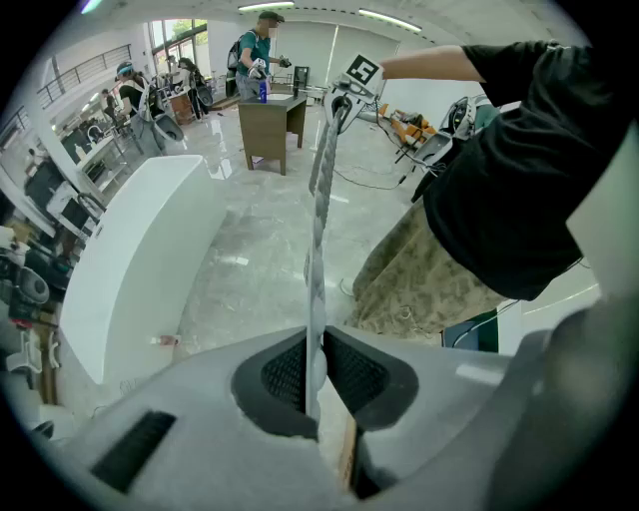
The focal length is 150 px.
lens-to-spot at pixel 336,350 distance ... 0.09m
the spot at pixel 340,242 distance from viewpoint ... 1.29m
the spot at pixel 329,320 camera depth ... 1.00m
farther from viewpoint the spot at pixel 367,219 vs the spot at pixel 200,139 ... the spot at pixel 200,139
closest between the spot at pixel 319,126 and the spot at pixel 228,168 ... the spot at pixel 228,168
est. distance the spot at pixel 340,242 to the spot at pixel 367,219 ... 0.43m
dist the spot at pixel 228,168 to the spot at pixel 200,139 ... 1.52m
